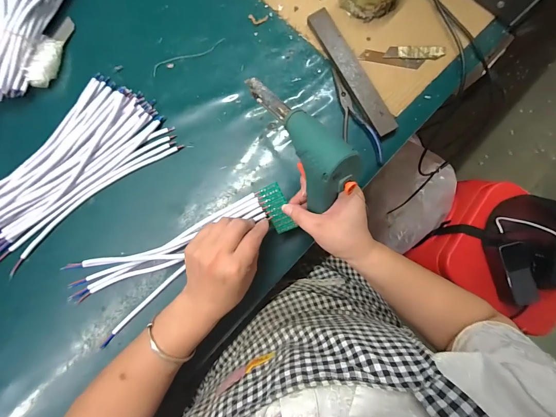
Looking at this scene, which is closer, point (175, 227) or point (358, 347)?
point (358, 347)

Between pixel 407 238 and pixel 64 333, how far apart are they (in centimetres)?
71.0

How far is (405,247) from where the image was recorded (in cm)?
74.9

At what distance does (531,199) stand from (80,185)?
91.1 centimetres

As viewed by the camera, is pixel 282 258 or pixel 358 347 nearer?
pixel 358 347

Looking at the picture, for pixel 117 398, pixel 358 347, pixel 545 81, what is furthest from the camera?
pixel 545 81

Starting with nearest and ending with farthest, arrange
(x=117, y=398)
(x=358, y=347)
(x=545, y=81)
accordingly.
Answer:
1. (x=358, y=347)
2. (x=117, y=398)
3. (x=545, y=81)

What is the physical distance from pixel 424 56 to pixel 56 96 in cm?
55.8

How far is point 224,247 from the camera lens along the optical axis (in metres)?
0.311

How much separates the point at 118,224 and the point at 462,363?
434mm

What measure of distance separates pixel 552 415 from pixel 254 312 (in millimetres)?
326

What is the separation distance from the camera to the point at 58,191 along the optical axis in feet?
1.330

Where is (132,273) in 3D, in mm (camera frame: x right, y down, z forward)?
(-205, 91, 415)

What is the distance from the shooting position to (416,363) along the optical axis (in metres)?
0.246

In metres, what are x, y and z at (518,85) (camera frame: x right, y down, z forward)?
(0.968, -0.494, 1.183)

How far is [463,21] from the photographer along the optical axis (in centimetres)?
43.9

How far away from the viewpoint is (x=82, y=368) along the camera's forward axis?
0.422 metres

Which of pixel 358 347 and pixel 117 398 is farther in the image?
pixel 117 398

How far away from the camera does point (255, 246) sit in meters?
0.327

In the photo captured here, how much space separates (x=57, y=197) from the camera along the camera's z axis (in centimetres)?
40.6

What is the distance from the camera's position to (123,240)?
41.9 cm

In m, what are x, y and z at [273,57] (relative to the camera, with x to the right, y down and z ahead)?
(-0.007, -0.228, 0.444)

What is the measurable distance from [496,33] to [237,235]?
1.595 feet
